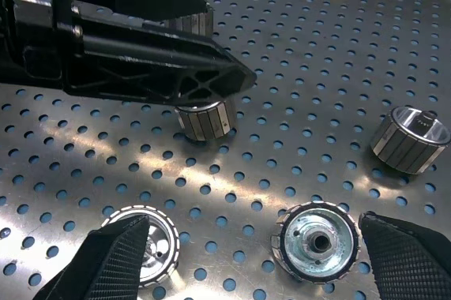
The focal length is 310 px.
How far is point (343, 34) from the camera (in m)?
0.271
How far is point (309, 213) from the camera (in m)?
0.154
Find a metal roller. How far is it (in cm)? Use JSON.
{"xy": [409, 138], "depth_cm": 17.6}
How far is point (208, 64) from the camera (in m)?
0.123
